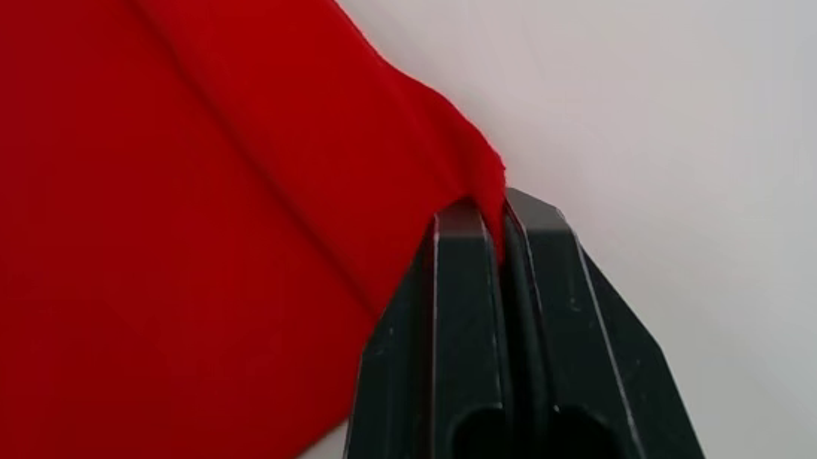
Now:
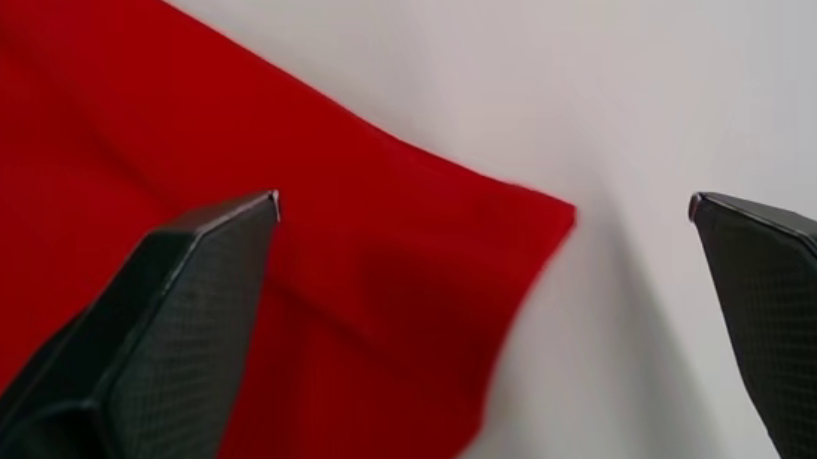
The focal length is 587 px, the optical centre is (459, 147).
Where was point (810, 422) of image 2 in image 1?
on the gripper
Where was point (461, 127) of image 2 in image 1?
out of view
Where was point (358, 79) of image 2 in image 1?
out of view
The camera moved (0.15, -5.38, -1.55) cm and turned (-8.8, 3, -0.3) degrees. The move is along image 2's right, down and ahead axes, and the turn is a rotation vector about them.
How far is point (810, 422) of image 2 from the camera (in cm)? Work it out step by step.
In image 1: it moves with the camera, so can't triangulate
Depth ~ 6.8 cm
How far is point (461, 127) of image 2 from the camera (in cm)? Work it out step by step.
In image 1: out of view, so can't triangulate
Depth ~ 14.0 cm
